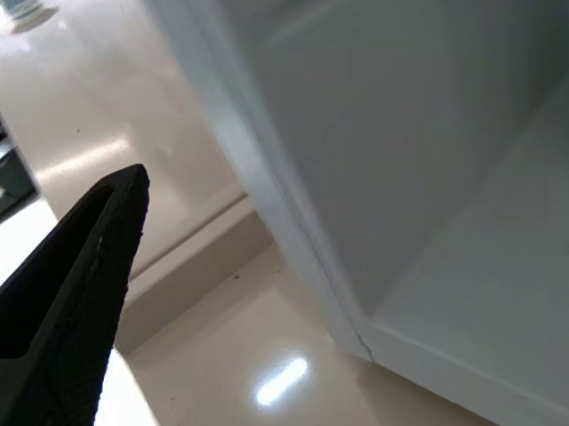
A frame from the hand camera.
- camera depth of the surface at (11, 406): 0.068m
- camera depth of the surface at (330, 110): 0.176m
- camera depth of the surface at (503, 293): 0.212m
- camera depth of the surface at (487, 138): 0.233m
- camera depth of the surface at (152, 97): 0.621m
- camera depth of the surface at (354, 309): 0.220m
